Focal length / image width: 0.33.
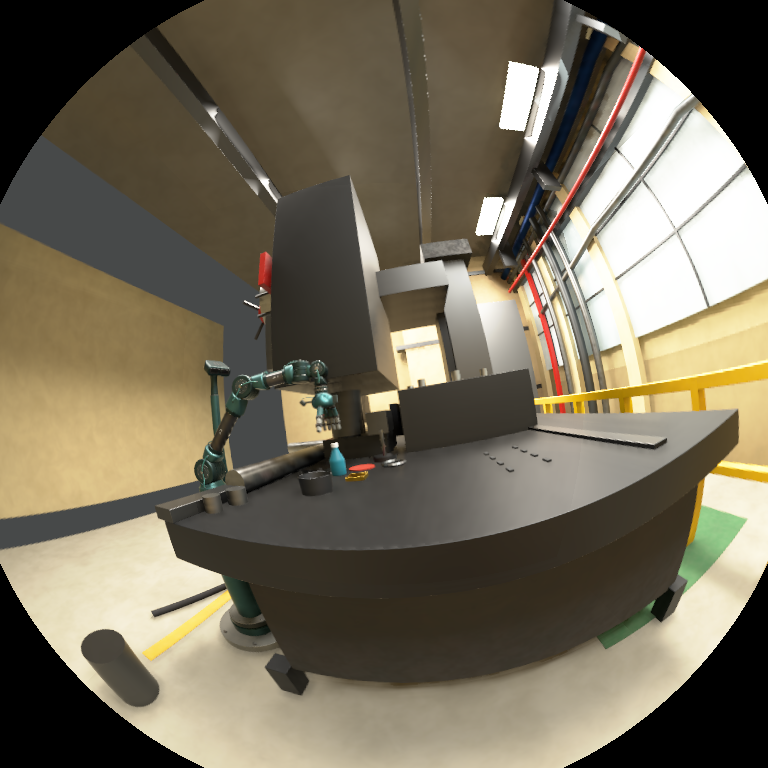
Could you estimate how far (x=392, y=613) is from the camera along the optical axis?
485 millimetres

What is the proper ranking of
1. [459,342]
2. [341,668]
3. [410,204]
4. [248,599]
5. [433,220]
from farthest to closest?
1. [433,220]
2. [410,204]
3. [459,342]
4. [248,599]
5. [341,668]

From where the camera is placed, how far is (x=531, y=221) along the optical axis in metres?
3.474

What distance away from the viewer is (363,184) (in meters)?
3.191

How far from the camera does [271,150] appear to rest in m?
2.156

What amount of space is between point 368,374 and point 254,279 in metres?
5.595

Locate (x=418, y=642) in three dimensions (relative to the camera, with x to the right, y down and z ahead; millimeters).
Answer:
(99, 743, 460)

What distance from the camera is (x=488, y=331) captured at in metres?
4.571

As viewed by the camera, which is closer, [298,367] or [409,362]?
[298,367]

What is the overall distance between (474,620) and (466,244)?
8.794 ft

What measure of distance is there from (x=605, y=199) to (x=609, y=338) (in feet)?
6.372

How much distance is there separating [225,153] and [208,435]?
22.473ft

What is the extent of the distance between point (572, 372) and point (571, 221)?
257.7 cm

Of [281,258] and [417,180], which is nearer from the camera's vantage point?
[281,258]

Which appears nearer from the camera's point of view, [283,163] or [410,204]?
[283,163]

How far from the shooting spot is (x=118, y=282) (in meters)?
3.203

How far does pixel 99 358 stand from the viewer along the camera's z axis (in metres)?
2.838

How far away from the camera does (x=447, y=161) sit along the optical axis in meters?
2.789

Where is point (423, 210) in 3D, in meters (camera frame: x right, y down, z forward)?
(0.612, -2.688, 3.297)

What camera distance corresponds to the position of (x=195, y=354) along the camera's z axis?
596.1 centimetres

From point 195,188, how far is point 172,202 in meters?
0.502

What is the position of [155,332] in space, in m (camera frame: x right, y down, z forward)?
(-5.717, -1.289, 4.494)

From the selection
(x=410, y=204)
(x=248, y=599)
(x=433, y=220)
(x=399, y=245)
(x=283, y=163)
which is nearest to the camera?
(x=248, y=599)
